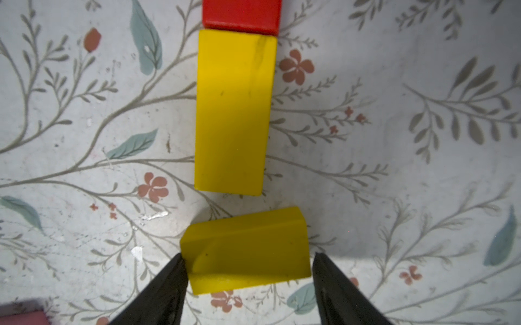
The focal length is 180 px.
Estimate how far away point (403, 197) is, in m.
0.10
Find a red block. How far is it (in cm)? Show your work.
Pixel: (250, 16)
Endpoints: (202, 18), (279, 18)
Span in the image = 279 − 202 = 77 px
Physical span ≈ 2.9 cm
Depth = focal length × physical span ÷ span in the image = 180 × 2.9 ÷ 77 = 6.8 cm
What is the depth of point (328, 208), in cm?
9.9
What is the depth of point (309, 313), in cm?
11.3
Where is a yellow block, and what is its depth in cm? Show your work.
Pixel: (250, 249)
Endpoints: (185, 261), (307, 241)
Span in the image = √((307 − 185)² + (261 − 241)²) = 124 px
Physical span ≈ 5.8 cm
Depth = focal length × physical span ÷ span in the image = 180 × 5.8 ÷ 124 = 8.4 cm
